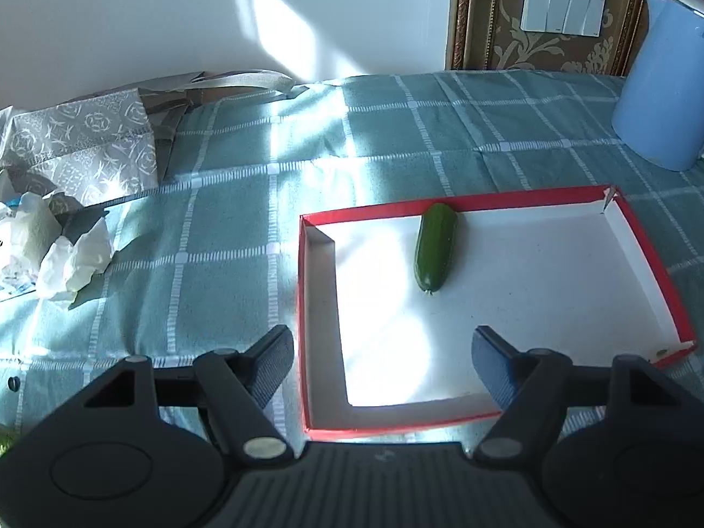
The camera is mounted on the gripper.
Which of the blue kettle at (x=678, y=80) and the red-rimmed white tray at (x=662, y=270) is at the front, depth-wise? red-rimmed white tray
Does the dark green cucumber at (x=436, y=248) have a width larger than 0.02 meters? Yes
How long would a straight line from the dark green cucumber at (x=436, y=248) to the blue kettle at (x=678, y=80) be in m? 0.395
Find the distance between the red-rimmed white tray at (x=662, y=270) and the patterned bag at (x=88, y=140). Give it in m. 0.603
